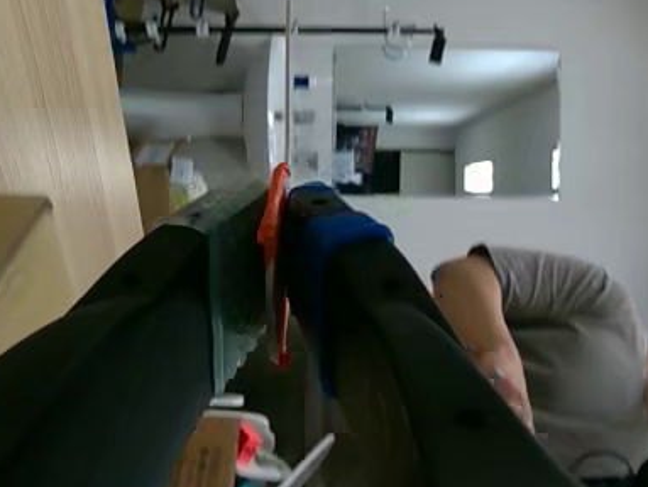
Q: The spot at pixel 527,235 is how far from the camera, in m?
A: 2.674 m
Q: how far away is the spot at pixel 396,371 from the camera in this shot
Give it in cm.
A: 7.5 cm
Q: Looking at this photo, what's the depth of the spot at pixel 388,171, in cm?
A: 289.1 cm
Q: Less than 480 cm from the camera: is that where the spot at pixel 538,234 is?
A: Yes
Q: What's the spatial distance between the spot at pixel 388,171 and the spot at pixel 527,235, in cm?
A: 65.0 cm
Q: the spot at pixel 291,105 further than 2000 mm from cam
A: Yes
